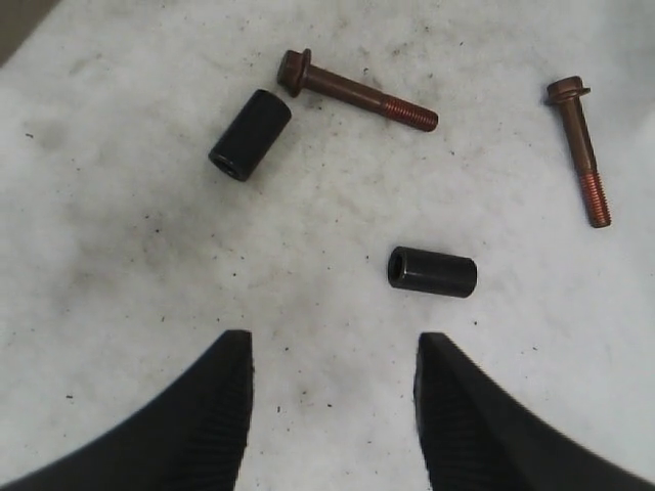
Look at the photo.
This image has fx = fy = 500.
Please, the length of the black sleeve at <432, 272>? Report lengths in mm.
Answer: Approximately 37mm
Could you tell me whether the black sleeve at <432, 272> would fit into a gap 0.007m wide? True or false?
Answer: False
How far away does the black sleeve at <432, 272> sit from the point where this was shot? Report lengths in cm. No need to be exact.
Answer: Approximately 21cm
